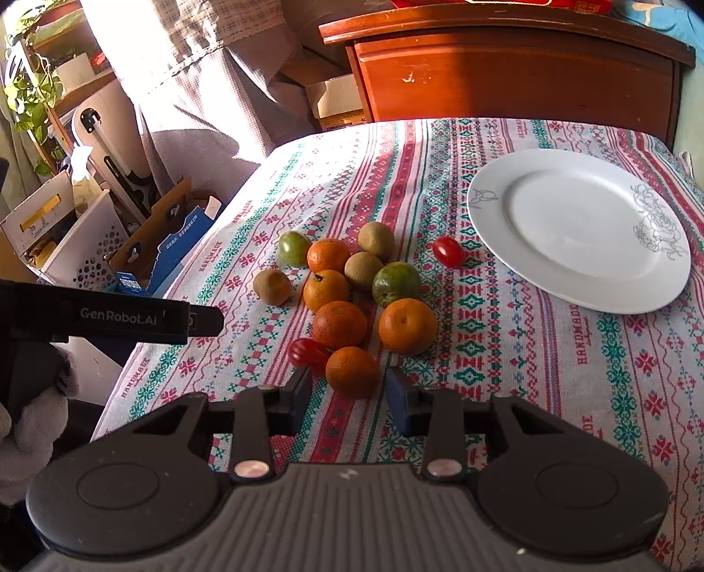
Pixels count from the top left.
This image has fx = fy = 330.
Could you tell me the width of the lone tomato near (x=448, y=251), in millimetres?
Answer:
26 millimetres.
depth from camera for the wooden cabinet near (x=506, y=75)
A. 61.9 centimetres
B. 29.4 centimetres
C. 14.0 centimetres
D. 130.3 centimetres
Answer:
B
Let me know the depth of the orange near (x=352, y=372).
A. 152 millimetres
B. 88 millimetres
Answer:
A
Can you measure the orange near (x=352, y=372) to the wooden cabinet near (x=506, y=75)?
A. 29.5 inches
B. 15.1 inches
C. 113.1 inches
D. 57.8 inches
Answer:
B
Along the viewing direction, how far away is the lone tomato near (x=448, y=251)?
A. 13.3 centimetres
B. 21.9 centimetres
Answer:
B
